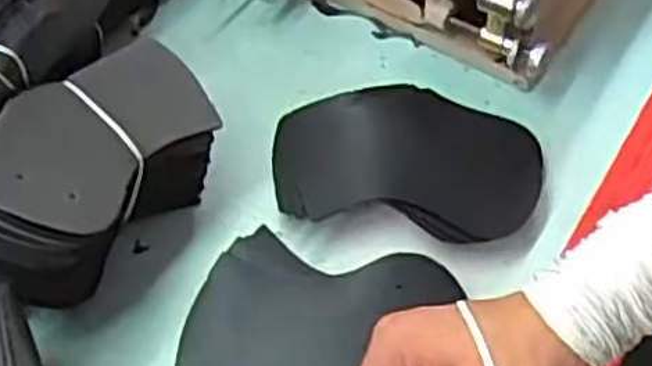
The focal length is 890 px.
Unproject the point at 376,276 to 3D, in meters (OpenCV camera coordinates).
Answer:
(0.028, 0.051, 0.488)

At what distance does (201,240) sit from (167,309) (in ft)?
0.161

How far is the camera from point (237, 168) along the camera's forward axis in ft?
1.823

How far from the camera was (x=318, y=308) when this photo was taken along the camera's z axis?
0.482 meters

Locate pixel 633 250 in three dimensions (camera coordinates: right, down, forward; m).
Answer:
(0.126, 0.028, 0.366)

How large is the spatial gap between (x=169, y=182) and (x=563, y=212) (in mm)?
233

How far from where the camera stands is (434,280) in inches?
19.16

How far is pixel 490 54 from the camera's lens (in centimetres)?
58.9

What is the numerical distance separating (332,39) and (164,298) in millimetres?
229

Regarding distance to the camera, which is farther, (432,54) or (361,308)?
(432,54)

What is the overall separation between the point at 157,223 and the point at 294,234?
83mm

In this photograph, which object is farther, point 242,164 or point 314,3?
point 314,3

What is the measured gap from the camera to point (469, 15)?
0.583 meters

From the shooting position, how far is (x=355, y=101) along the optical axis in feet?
1.842

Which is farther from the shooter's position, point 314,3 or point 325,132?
point 314,3

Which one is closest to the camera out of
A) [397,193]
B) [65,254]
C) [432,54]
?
[65,254]

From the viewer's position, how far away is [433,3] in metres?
0.585

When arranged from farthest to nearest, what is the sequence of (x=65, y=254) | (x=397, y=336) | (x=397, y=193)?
1. (x=397, y=193)
2. (x=65, y=254)
3. (x=397, y=336)

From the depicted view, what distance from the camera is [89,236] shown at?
0.427m

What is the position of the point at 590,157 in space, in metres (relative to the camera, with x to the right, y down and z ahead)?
(0.167, -0.016, 0.561)

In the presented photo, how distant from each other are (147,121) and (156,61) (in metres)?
0.042

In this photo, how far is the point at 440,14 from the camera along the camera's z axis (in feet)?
1.933

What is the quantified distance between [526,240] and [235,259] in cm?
16.8
